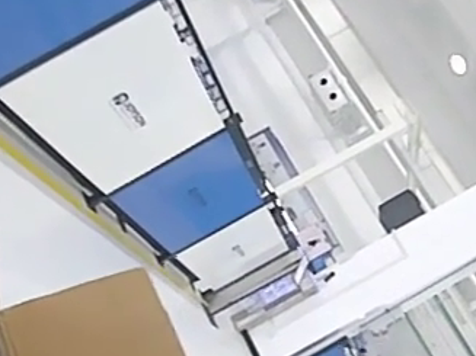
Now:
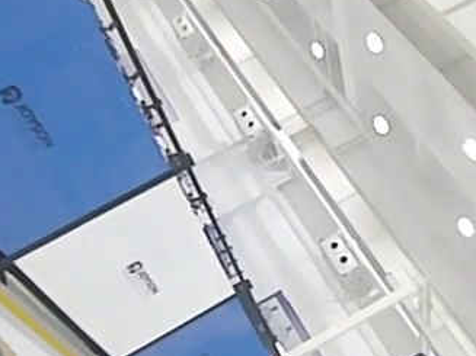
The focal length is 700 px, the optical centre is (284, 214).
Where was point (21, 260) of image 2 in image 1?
[1, 90]
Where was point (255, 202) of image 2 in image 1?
[243, 35]
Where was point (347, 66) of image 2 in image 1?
out of view
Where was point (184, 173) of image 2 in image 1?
out of view
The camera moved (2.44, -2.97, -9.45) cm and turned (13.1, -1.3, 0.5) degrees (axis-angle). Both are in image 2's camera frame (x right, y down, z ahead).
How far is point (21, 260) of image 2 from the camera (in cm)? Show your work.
In image 1: (1, 90)
Lens distortion: too large to triangulate
Estimated depth ≈ 346.0 cm
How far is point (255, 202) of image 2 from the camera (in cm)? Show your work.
In image 1: (243, 35)
Lens distortion: small
Corrected for the turn = (243, 35) rotated by (-13.1, 1.3, -0.5) degrees = (259, 199)
Disparity in x = 259 − 255 = 4 px, too small to triangulate
Estimated depth ≈ 783.4 cm
